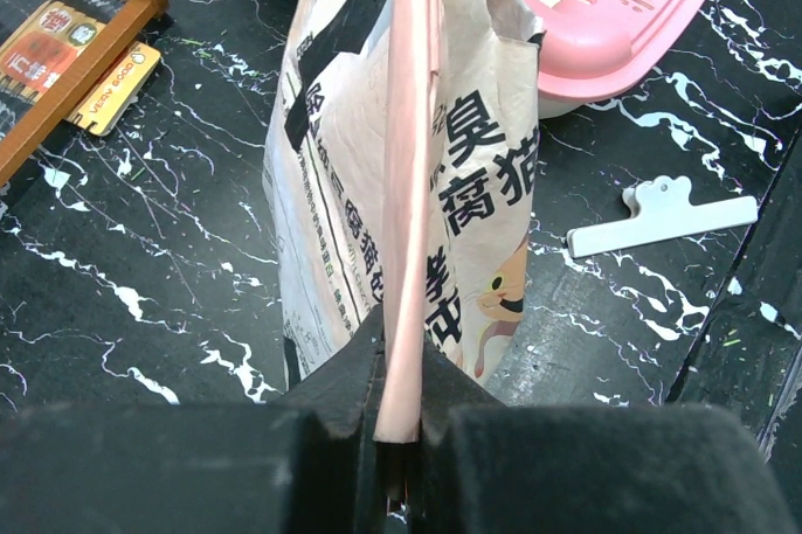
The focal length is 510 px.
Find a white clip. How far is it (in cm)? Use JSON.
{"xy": [664, 219], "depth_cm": 36.9}
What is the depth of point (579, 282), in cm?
36.5
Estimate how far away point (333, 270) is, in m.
0.178
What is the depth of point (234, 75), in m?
0.391
